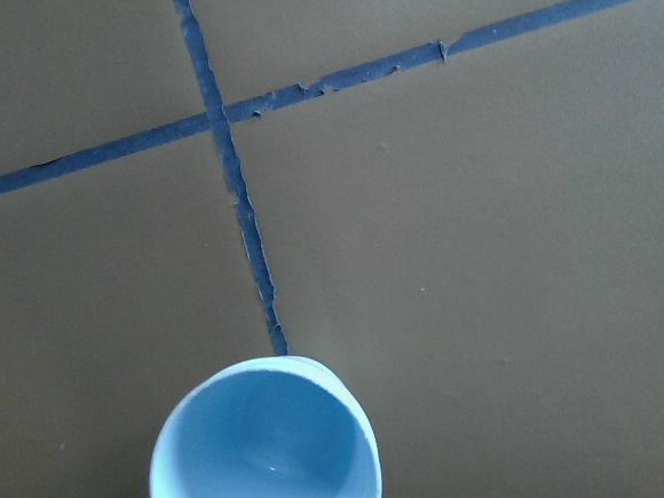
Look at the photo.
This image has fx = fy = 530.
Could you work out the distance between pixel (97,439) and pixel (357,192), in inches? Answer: Straight line: 7.5 inches.
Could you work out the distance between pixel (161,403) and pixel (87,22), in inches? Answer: Straight line: 8.4 inches.
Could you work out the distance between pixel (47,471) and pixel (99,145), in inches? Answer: Straight line: 7.0 inches.
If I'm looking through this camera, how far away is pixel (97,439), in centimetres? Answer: About 27.8 centimetres from the camera.
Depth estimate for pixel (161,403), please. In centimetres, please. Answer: Depth: 27.8 centimetres.
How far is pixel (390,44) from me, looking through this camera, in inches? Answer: 11.4 inches.
